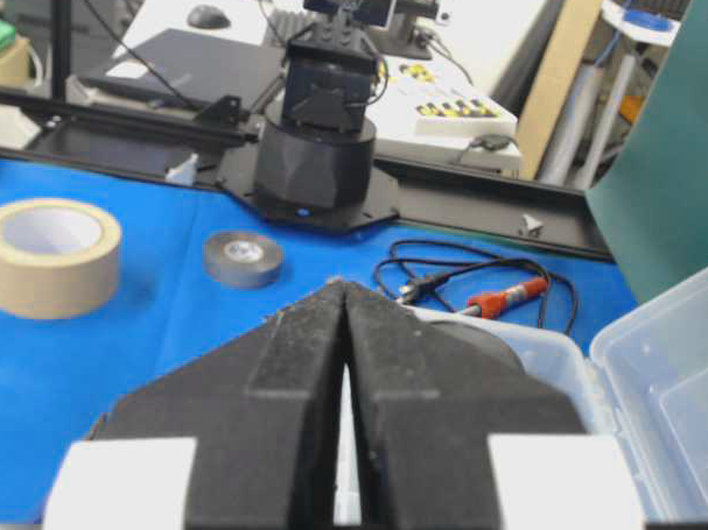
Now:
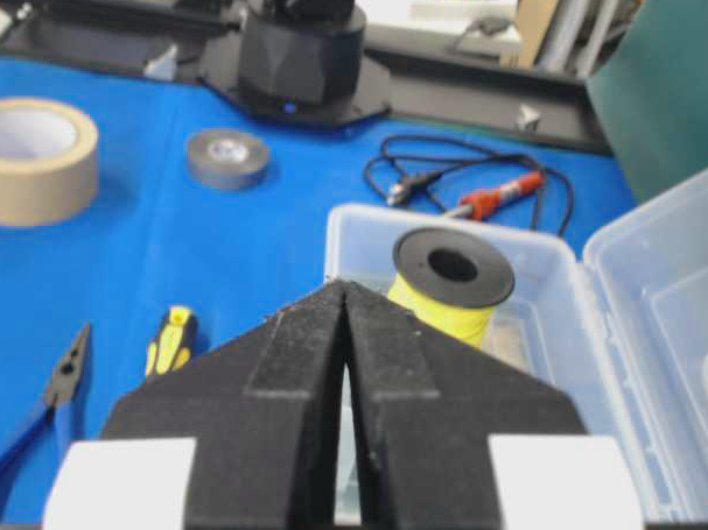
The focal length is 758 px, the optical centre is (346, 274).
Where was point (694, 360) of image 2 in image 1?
[703, 456]
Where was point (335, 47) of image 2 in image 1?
[347, 156]
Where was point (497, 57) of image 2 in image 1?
[498, 171]
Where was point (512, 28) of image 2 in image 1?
[512, 144]
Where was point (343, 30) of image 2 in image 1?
[355, 141]
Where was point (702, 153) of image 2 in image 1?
[701, 257]
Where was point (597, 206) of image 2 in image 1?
[601, 309]
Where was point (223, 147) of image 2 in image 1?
[239, 247]
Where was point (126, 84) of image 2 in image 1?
[147, 188]
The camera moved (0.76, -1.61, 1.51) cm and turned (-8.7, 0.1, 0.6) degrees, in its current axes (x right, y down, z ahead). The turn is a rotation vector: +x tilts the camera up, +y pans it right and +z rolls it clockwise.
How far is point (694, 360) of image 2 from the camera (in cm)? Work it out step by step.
In image 1: (703, 456)
Lens distortion: small
Without the rotation = (703, 456) rotated by (8.7, -0.1, -0.6) degrees = (694, 334)
Parallax in y = 334 - 360 = -26 px
Pixels from centre = 334 - 274 = 60 px
Depth = (focal length · move down - pixels from centre · move ahead) / parallax = (758 · (-1.61) - 60 · 1.51) / (-26) = (-1220.38 - 90.6) / (-26) = -1310.98 / (-26) = 50.4 cm
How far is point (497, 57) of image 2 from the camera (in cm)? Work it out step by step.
In image 1: (498, 171)
Lens distortion: small
Without the rotation = (498, 171) rotated by (8.7, -0.1, -0.6) degrees = (500, 49)
Parallax in y = 49 - 57 = -8 px, too small to triangulate
Estimated depth ≈ 115.7 cm
